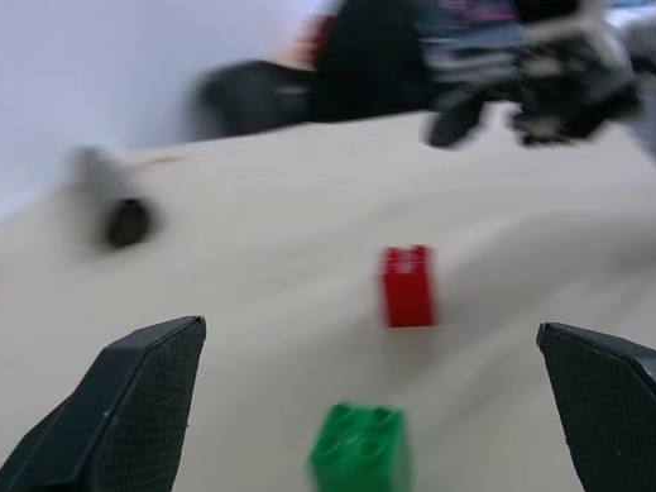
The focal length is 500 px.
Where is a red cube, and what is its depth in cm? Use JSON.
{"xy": [406, 287], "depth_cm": 30.6}
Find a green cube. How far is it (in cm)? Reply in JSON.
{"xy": [364, 466], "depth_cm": 18.3}
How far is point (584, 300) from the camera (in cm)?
30.9
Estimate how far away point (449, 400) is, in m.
0.254
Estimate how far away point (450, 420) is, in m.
0.240
